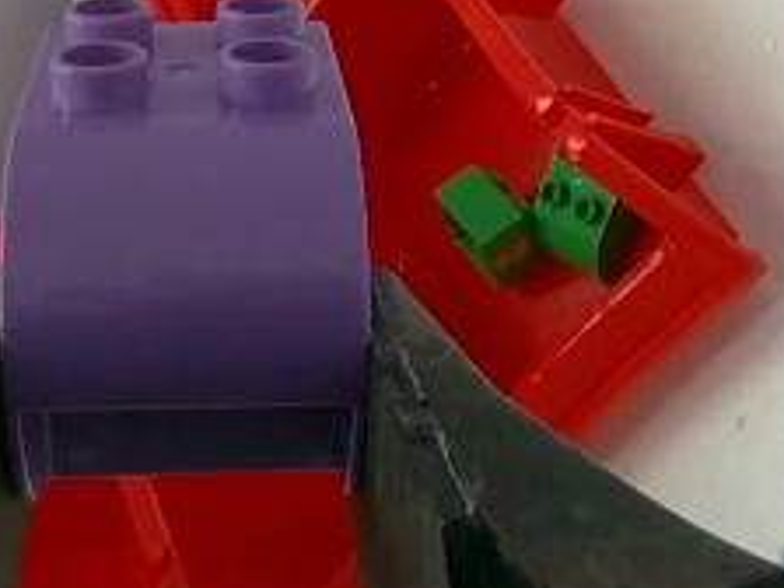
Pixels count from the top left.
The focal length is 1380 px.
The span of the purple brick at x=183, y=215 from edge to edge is 3.2 centimetres.
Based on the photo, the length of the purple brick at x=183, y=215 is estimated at 4.7 centimetres.
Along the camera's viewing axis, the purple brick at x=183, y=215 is 12.4 centimetres out.
